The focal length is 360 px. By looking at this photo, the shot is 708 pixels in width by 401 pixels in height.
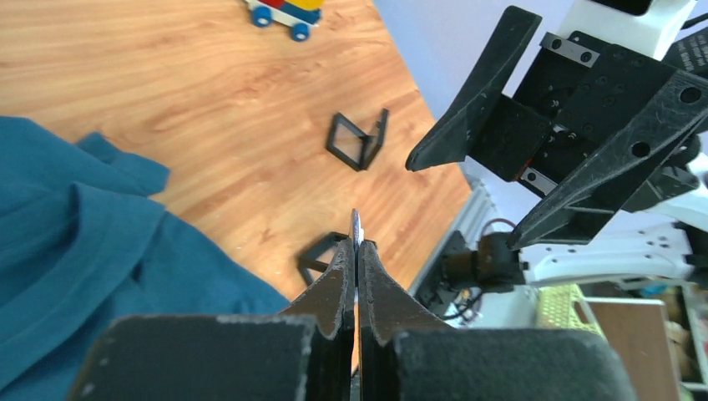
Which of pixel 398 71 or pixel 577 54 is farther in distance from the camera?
pixel 398 71

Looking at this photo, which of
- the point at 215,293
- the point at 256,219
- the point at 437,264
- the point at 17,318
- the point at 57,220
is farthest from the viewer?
the point at 437,264

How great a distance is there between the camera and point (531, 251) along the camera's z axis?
543 millimetres

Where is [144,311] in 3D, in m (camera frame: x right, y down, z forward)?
(-0.165, 0.082, 0.273)

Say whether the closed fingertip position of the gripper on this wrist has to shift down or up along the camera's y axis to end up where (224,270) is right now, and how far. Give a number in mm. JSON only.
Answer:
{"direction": "down", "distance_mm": 49}

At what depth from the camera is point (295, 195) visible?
18.20 inches

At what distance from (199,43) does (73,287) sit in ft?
1.005

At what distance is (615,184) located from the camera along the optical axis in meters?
0.200

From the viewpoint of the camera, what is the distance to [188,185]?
0.367 meters

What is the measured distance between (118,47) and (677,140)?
452 mm

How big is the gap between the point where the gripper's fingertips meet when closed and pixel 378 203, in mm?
427

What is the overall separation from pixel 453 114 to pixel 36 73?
0.343 m

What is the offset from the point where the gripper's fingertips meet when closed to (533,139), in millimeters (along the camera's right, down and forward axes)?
(115, -59, 86)

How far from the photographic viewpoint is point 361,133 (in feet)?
1.899

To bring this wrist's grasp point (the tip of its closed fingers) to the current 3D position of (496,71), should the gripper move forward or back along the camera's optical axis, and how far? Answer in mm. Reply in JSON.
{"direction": "forward", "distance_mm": 69}

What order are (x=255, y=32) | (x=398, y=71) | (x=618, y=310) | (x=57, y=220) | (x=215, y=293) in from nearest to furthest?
(x=57, y=220)
(x=215, y=293)
(x=255, y=32)
(x=398, y=71)
(x=618, y=310)

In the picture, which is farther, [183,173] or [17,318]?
[183,173]

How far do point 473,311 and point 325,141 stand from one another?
42.3 cm

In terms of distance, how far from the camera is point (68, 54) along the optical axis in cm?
32.1

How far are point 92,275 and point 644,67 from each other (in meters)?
0.361

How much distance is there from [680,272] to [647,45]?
38.7 centimetres

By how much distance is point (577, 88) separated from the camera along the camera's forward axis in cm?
21.4

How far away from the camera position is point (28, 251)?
0.223m

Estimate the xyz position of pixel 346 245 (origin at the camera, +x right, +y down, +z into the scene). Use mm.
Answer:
(-6, 16, 138)

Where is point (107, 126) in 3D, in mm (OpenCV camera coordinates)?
(-233, -71, 328)

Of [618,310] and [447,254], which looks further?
[618,310]

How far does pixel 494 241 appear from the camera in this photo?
1.871ft
